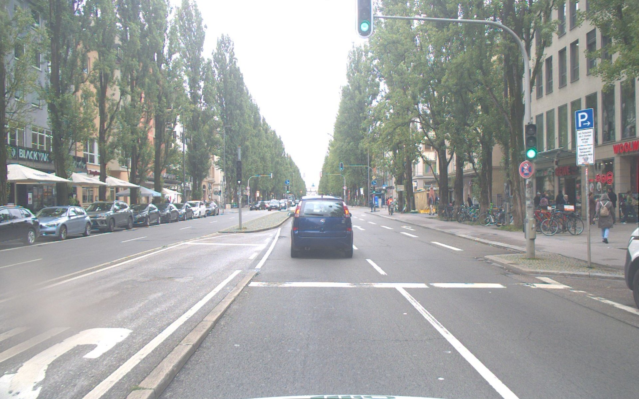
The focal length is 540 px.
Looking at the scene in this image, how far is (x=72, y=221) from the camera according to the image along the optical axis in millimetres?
23682

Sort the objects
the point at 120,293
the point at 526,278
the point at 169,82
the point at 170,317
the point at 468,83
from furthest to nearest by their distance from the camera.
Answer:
the point at 169,82 → the point at 468,83 → the point at 526,278 → the point at 120,293 → the point at 170,317

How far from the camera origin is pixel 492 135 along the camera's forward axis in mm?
26886

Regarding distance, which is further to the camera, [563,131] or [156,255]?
[563,131]

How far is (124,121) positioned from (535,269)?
4352 cm

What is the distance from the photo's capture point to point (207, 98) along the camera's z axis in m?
73.1

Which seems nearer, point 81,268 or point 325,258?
point 81,268

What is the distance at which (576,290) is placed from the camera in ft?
30.4

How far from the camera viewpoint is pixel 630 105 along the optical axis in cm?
3028

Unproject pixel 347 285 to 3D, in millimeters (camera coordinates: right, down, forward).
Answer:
(413, 1515, 9561)

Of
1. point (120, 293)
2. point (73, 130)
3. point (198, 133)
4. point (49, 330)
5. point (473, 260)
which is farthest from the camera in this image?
point (198, 133)

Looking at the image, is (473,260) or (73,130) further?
(73,130)

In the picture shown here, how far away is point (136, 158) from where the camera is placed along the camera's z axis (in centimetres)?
4889

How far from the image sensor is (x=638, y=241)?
773 centimetres

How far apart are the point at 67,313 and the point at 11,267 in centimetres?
790

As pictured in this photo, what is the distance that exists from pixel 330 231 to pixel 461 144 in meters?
21.7

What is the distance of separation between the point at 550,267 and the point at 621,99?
72.2ft

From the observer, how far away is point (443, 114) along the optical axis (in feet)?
126

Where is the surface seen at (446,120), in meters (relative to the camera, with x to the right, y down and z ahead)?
(7.86, -4.63, 34.61)

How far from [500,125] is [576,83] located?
442 inches

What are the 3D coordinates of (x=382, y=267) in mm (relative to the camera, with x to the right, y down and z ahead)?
(1332, 1548, 12293)

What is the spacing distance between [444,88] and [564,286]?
2566 cm

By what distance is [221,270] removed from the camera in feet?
37.5
